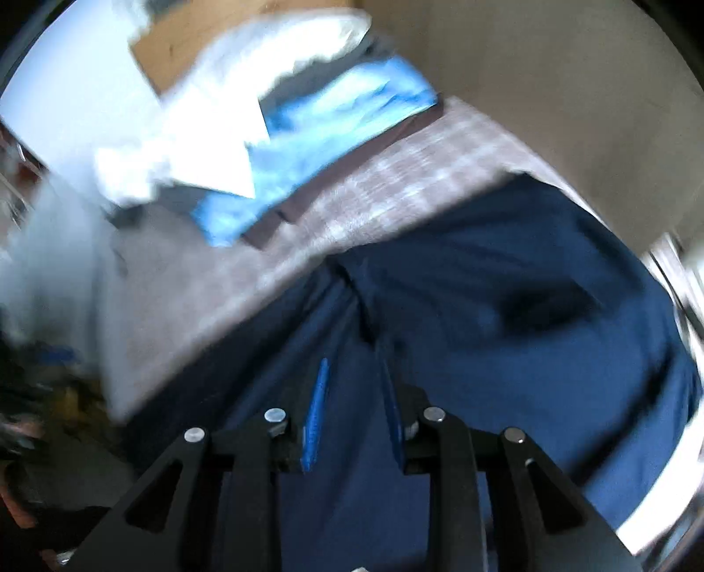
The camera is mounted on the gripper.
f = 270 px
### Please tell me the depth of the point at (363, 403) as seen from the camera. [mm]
188mm

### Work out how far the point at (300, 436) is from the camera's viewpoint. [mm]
70mm

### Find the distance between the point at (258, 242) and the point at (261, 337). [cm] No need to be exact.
10cm

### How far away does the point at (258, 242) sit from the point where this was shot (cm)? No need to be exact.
26cm

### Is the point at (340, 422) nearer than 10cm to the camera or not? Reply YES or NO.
NO

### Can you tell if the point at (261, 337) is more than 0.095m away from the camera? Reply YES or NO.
YES

